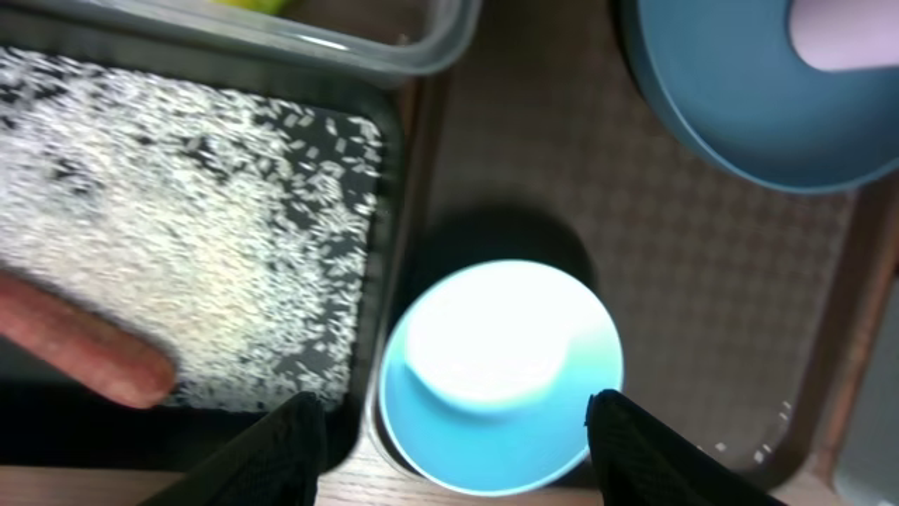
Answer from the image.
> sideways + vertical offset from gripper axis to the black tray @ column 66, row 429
Left 18.7 cm, down 10.1 cm.
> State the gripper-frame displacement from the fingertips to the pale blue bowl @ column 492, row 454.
Right 2.2 cm, down 13.3 cm, forward 10.2 cm.
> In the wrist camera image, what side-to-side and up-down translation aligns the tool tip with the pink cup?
Right 19.9 cm, up 7.3 cm.
